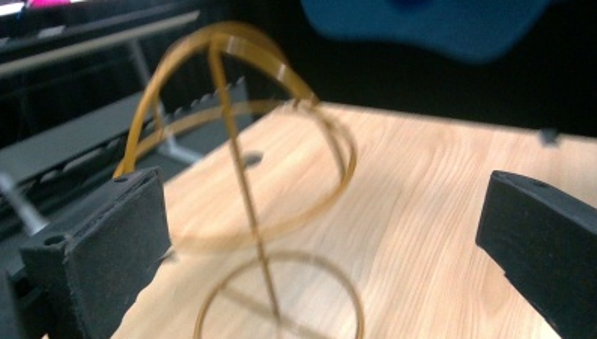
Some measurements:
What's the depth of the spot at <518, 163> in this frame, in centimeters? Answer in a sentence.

The range from the camera to the spot at <518, 163> is 47.2 cm.

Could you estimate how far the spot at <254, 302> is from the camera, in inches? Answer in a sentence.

From the lens, the spot at <254, 302> is about 13.0 in away.

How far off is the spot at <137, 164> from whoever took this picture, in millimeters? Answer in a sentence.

The estimated depth of the spot at <137, 164> from the camera is 1853 mm.

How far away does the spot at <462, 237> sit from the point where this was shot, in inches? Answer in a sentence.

The spot at <462, 237> sits 14.6 in from the camera.

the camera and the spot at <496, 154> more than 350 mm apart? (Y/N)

Y

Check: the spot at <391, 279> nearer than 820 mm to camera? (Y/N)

Y

